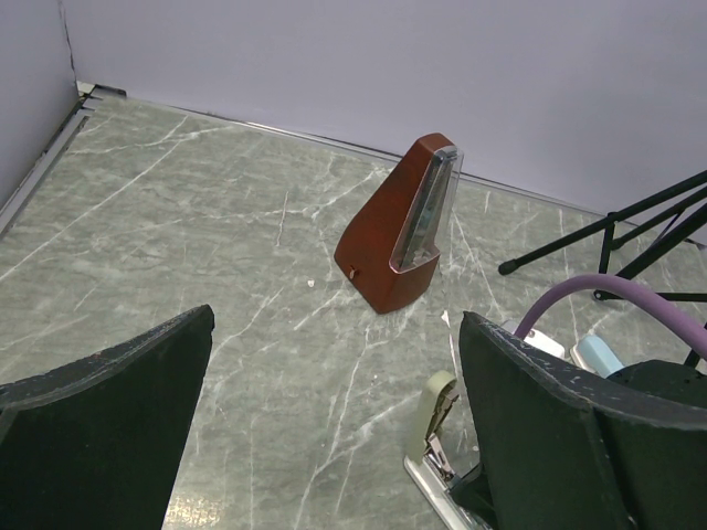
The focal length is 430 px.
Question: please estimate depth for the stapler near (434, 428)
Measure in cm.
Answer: about 39.8 cm

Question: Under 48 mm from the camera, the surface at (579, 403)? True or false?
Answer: false

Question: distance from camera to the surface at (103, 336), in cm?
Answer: about 41.3 cm

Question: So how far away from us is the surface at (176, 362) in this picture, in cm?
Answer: about 12.0 cm

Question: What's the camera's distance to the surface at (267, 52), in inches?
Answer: about 24.1 in

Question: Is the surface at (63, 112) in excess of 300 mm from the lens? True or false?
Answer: true

